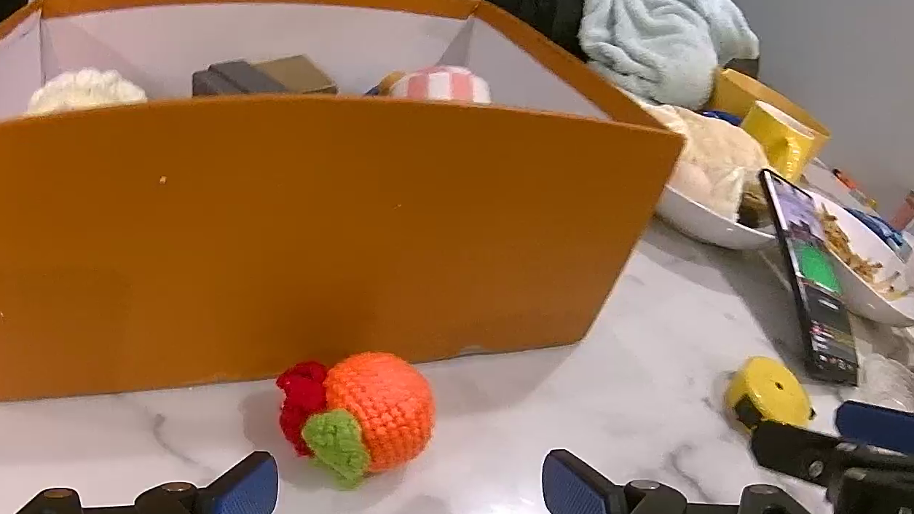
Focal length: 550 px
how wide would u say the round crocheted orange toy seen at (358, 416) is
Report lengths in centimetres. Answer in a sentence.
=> For the round crocheted orange toy seen at (358, 416), the width is 5.2 centimetres.
